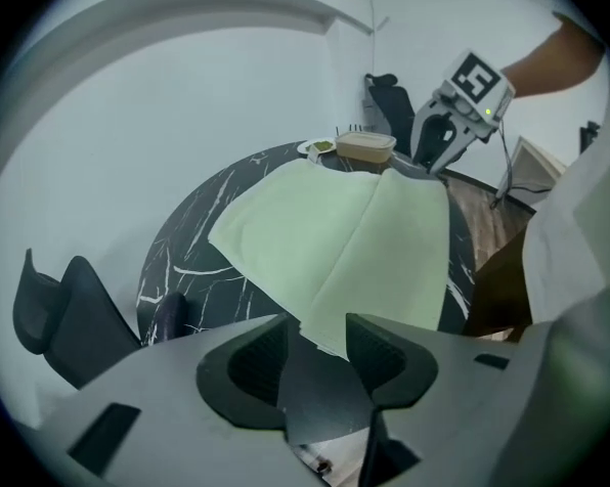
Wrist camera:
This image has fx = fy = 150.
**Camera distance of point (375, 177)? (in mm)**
302 millimeters

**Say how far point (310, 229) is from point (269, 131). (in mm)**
770 millimeters

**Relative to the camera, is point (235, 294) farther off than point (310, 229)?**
no

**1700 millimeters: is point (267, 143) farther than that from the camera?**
no

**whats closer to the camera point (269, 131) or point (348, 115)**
point (269, 131)

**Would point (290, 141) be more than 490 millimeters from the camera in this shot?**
yes

